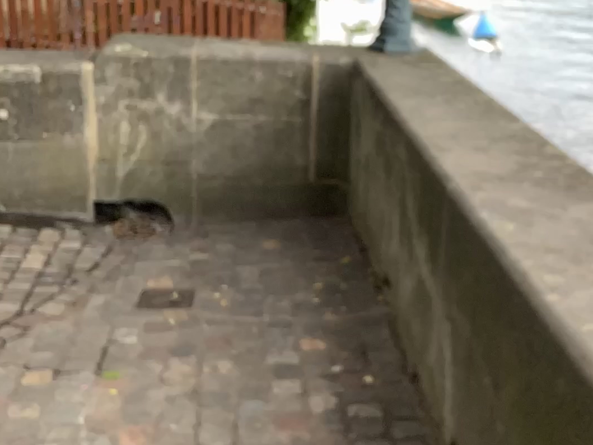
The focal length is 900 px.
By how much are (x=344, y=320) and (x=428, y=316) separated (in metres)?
0.70

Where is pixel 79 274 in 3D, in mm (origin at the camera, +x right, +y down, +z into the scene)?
(-869, 208, 3685)

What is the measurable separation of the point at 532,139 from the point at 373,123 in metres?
0.82

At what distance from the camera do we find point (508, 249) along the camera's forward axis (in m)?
1.90

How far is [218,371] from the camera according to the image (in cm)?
288

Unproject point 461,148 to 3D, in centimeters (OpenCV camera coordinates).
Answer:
(49, -22, 265)

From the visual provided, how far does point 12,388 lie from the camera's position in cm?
277

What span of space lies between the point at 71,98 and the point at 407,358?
209 cm

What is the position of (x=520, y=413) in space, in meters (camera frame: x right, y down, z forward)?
(0.43, 0.37, 1.74)

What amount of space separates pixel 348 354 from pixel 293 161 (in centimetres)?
154

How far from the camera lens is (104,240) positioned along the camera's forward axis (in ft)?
13.4

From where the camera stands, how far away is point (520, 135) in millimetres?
2925

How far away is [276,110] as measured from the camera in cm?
427

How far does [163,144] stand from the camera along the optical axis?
4.28 m

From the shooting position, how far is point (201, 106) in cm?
424

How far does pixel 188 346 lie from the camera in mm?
3055
